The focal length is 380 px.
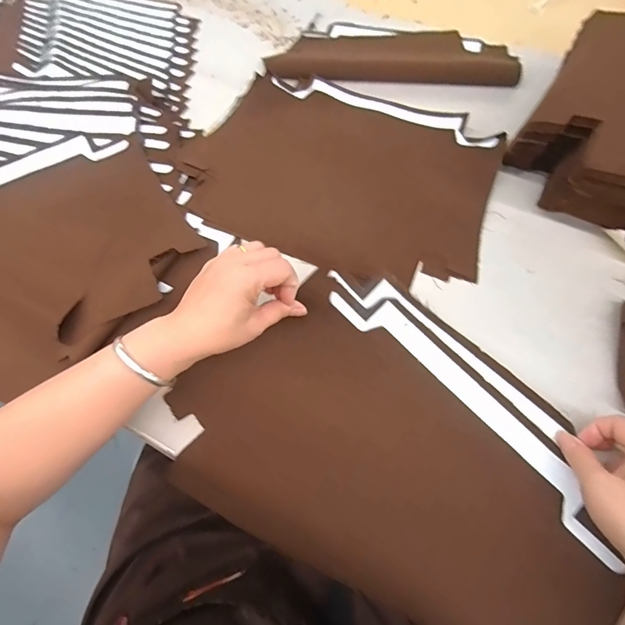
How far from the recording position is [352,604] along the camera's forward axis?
0.435m

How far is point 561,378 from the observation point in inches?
14.51

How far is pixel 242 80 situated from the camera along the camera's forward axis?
0.566 m

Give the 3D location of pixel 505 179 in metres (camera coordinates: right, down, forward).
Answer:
(0.238, -0.164, 0.474)

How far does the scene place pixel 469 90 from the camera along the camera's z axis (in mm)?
550

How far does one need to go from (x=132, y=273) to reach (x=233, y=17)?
1.699 ft

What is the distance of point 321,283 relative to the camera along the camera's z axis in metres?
0.389

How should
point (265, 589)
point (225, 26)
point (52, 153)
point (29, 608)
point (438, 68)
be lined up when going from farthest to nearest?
1. point (29, 608)
2. point (225, 26)
3. point (438, 68)
4. point (52, 153)
5. point (265, 589)

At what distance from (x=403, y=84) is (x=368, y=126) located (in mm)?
107

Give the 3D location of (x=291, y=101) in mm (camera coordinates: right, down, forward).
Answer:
(-30, -301, 548)

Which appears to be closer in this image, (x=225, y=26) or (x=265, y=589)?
(x=265, y=589)

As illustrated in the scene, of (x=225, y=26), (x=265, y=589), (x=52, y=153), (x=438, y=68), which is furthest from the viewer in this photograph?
(x=225, y=26)

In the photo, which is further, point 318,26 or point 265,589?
point 318,26

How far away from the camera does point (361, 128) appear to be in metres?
0.527

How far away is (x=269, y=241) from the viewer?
0.465m

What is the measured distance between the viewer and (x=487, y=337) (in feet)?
1.291

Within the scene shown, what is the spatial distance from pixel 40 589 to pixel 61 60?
1174 mm

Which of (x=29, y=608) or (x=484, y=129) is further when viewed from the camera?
(x=29, y=608)

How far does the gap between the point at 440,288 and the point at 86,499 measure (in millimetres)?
1141

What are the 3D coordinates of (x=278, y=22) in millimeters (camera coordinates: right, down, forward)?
(-57, -481, 639)

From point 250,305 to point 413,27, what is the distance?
0.601 meters

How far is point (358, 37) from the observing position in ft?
2.033

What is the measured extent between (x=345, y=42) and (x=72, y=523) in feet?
4.226
